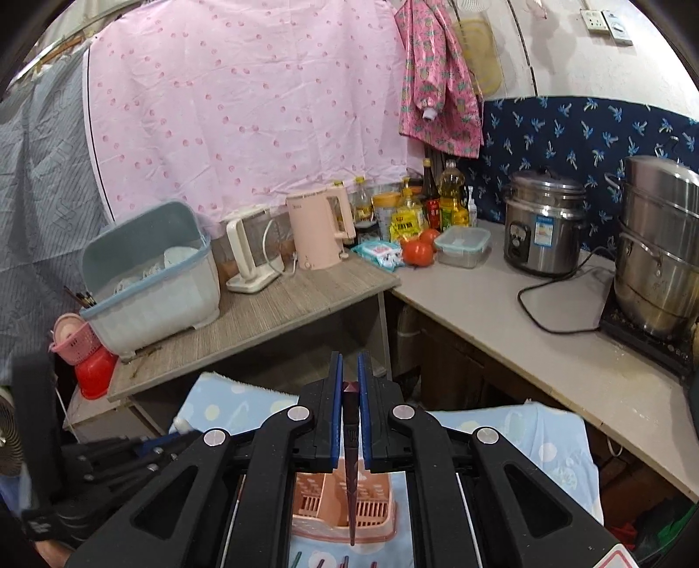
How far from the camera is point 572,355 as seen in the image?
36.9 centimetres

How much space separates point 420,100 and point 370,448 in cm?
102.4

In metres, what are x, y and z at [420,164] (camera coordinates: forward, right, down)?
(0.984, 0.279, -0.522)

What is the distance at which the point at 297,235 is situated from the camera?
78.0 cm

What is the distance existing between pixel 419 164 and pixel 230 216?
2.455ft

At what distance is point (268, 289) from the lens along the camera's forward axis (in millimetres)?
750

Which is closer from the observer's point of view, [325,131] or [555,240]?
[555,240]

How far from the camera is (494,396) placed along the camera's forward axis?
64.5 cm

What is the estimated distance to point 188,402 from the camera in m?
0.458

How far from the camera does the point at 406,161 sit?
1.003 metres

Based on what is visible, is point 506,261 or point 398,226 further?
point 398,226

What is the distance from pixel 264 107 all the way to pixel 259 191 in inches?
11.30

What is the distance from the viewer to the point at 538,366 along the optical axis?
0.379 meters

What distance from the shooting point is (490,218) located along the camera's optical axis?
105.3 cm

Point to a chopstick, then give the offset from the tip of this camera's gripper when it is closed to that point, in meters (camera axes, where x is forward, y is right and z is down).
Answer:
[351, 463], offset (-0.024, -0.001, 0.040)

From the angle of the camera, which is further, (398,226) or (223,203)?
(398,226)

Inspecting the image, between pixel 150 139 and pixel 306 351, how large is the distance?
36.69 inches

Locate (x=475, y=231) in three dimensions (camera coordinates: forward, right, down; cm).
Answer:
(77.9, 39.1, -19.8)
